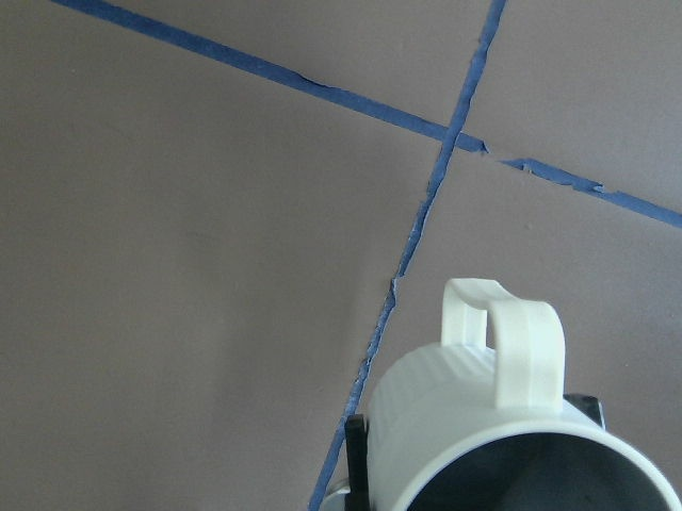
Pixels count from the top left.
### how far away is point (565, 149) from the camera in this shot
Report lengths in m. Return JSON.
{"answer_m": 0.353}

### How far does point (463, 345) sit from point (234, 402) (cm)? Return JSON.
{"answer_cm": 23.2}

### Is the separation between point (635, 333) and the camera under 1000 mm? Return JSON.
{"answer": true}

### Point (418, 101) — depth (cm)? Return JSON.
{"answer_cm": 32.9}

